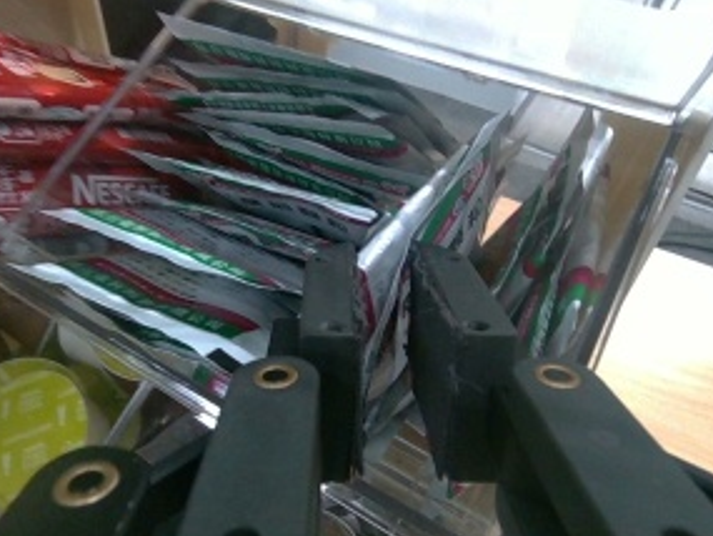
<question>Tell me which of pixel x=561, y=61 and pixel x=101, y=419 sits nearer to the lens. Return JSON.</question>
<answer>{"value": "pixel x=561, y=61"}</answer>
<question>Report the depth value at pixel x=594, y=31. Measure in millimetres. No need to be exact. Return JSON.</question>
<answer>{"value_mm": 135}</answer>
<question>Does the camera see pixel x=311, y=349 at a greater distance than pixel x=218, y=121? Return JSON.</question>
<answer>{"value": false}</answer>
